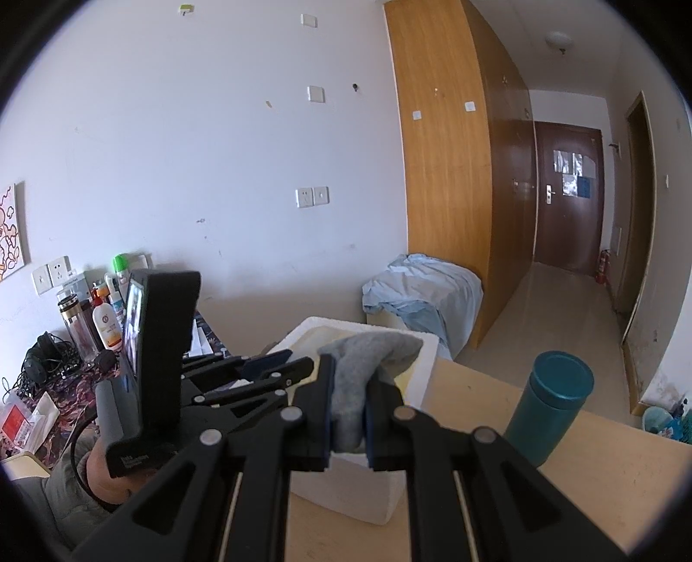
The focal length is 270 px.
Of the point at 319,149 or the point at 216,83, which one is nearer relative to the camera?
the point at 216,83

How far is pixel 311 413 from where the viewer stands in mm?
79

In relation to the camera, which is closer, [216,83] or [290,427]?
[290,427]

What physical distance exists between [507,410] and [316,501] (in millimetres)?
318

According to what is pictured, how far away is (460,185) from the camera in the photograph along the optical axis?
1.349m

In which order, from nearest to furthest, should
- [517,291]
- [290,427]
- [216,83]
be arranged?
1. [290,427]
2. [216,83]
3. [517,291]

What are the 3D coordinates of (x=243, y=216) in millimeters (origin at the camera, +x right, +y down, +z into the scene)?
(-412, -310, 969)

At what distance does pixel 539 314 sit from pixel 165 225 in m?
2.665

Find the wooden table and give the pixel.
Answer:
(605, 484)

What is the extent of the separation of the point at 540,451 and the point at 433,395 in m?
0.212

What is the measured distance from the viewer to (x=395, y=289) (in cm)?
142.0

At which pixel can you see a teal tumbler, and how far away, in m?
(549,407), 0.203 m

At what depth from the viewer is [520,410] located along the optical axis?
0.253 meters

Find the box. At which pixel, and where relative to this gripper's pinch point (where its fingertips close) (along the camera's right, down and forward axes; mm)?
(350, 493), offset (2, 142, 59)

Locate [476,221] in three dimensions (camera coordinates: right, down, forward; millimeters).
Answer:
(754, -418, 1367)

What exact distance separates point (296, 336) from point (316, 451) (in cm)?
25.9

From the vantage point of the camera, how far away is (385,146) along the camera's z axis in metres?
1.400

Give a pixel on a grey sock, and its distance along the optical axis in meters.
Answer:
(367, 359), 0.102 meters

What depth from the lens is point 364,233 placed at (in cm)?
146.4

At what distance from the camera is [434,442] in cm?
6.3

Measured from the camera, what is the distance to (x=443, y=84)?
1.121 m
